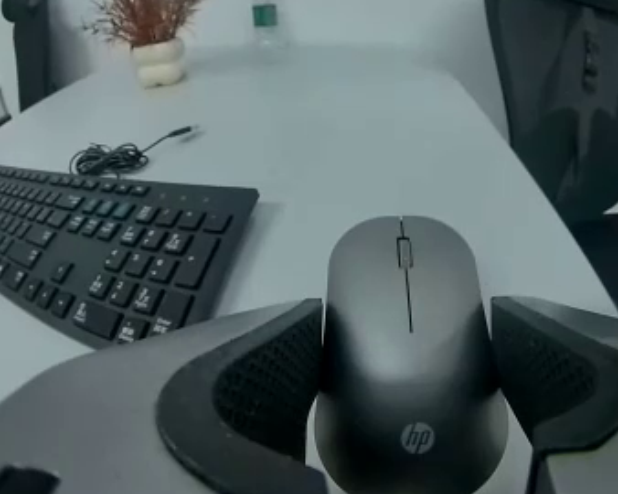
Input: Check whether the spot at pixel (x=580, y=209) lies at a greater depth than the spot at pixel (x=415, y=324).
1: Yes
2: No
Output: 1
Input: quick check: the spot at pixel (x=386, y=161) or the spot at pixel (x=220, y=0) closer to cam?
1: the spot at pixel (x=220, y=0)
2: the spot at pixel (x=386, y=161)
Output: 2
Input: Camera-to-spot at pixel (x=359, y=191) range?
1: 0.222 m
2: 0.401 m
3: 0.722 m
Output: 1
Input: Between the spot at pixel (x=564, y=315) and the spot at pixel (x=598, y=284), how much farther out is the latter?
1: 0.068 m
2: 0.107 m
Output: 1
